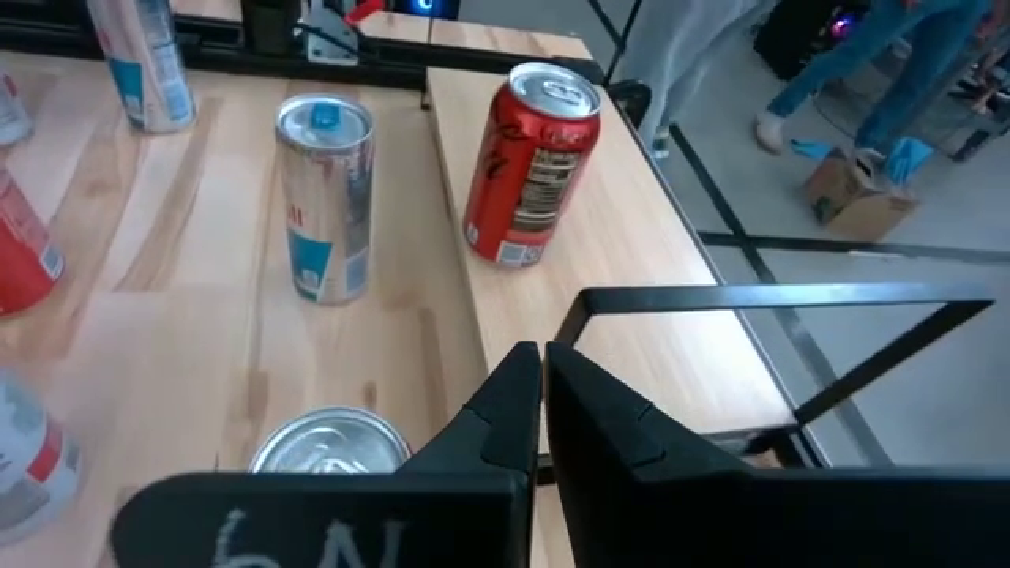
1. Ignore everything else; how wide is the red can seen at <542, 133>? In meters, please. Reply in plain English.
My estimate is 0.060m.
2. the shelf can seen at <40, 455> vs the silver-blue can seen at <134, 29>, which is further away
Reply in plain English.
I think the silver-blue can.
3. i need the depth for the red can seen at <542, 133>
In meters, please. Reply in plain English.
I'd say 0.275m.
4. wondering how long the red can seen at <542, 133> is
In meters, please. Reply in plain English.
Estimated 0.128m.
